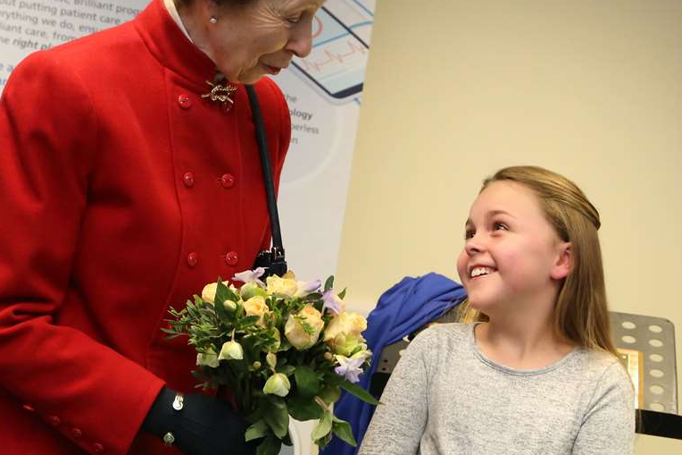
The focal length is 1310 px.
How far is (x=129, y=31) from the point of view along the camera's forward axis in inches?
67.8

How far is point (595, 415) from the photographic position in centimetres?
207

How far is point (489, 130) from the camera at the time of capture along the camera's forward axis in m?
3.85

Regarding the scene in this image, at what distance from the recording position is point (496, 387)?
2102mm

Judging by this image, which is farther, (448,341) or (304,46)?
(448,341)

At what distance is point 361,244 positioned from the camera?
3766 millimetres

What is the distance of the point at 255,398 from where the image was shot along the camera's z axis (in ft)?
5.39

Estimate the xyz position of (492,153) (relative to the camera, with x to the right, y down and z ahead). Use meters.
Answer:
(0.45, -0.22, 3.86)

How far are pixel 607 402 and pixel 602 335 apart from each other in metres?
0.16

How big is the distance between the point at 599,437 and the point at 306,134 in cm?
156

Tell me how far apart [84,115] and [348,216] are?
2200 mm

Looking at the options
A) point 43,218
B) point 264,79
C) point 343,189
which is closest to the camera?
point 43,218

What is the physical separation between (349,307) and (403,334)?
1358mm

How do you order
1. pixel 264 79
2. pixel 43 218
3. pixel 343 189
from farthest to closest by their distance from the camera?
1. pixel 343 189
2. pixel 264 79
3. pixel 43 218

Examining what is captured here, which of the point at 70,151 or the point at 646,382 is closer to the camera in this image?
the point at 70,151

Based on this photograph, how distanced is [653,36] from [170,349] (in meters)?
2.66

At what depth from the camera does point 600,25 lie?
3934 millimetres

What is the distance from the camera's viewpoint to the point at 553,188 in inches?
87.2

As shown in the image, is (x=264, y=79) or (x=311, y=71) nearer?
(x=264, y=79)

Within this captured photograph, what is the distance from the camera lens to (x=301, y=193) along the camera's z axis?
3.40 m

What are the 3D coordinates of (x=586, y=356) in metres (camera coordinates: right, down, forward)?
(0.41, 0.21, 2.16)

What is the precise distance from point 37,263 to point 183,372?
0.83 ft

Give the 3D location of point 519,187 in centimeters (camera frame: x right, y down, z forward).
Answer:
(30, -7, 222)
